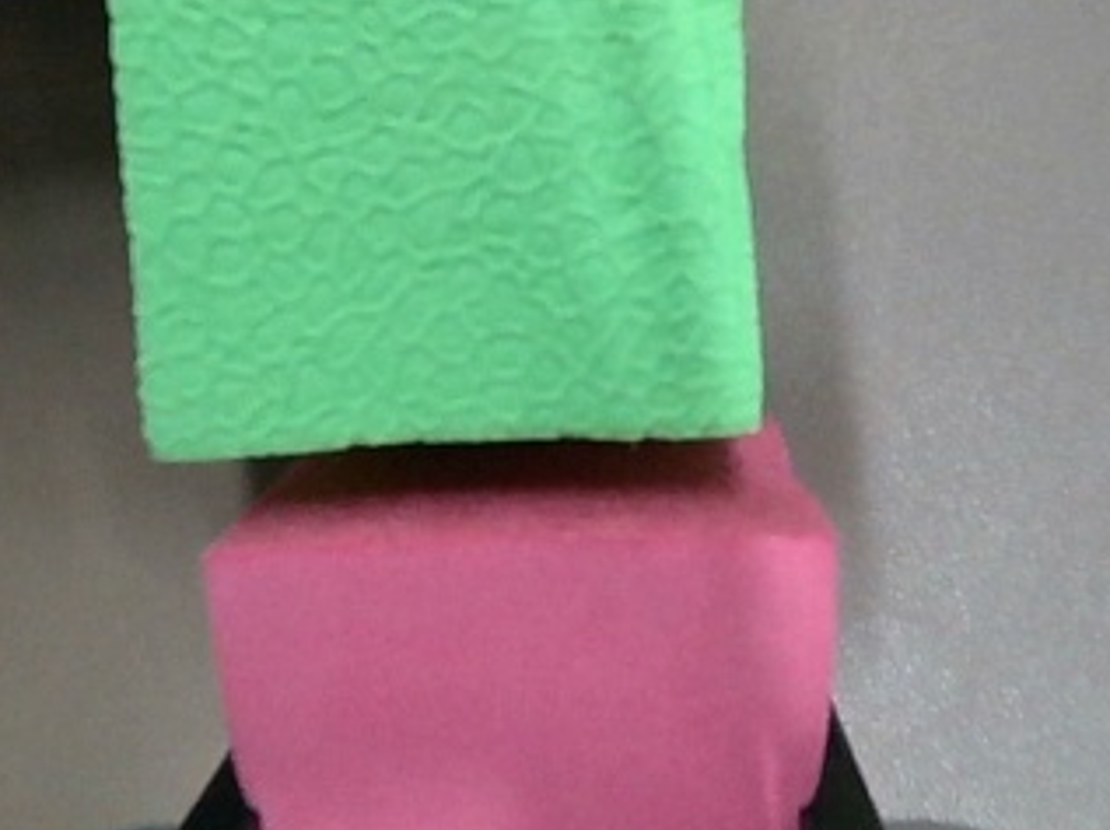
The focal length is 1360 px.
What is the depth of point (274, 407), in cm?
12.6
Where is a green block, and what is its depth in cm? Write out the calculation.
Position in the image: (432, 68)
Edges: (119, 140), (741, 109)
Size in pixels = √((741 - 119)² + (140 - 109)²) = 623 px
True size ≈ 5.7 cm
Distance from the camera = focal length · true size / size in pixels = 1360 · 5.7 / 623 = 12.4 cm
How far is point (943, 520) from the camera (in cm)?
18.7
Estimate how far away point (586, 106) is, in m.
0.125
